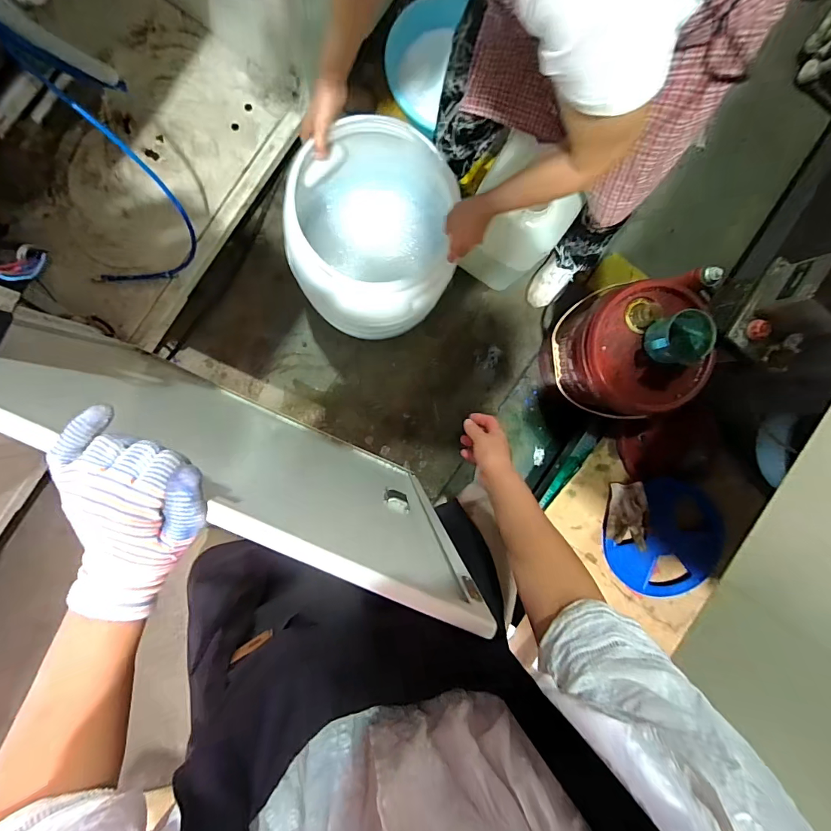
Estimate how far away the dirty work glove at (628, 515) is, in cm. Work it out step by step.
Opposite edges: (640, 482), (636, 546)
True size ≈ 16.8 cm
Apparent size = √((640 − 636)² + (546 − 482)²) = 64 px
Focal length ≈ 420 px
Depth = focal length × true size ÷ apparent size = 420 × 16.8 ÷ 64 = 110.2 cm
